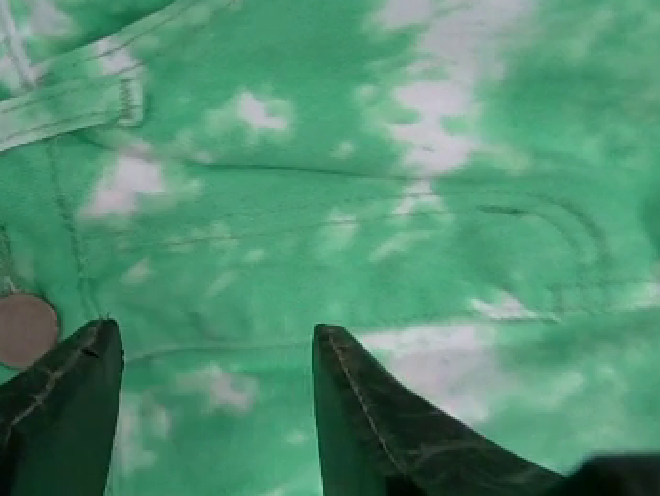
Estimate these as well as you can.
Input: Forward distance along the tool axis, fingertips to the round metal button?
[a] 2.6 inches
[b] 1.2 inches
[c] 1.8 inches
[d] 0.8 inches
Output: d
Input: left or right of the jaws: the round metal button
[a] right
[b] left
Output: b
